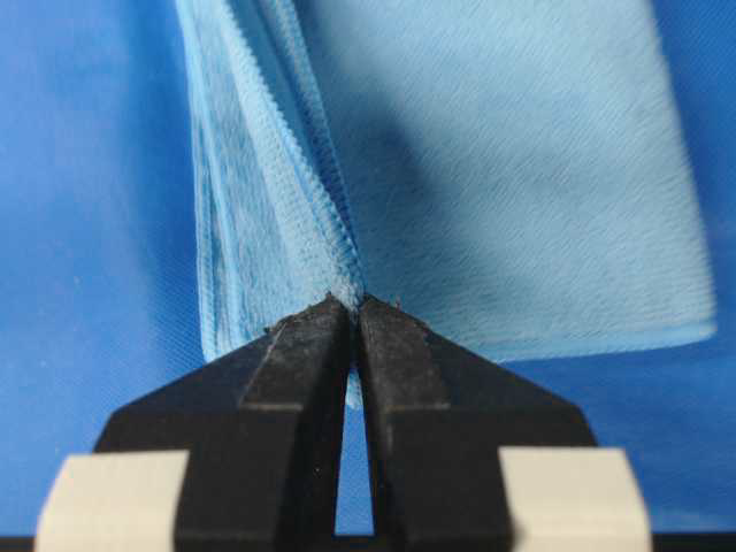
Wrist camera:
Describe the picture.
Two black gripper fingers pinch a light blue cloth over a darker blue surface.
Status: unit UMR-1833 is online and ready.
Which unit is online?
The unit online is UMR-1833.
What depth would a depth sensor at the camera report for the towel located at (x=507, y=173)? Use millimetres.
204 mm
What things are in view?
A light blue cloth, a darker blue surface and a black gripper with two fingers and pale patches.
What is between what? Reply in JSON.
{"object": "light blue cloth", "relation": "between", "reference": "black gripper fingers"}
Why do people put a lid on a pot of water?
A lid traps heat so the water boils faster.
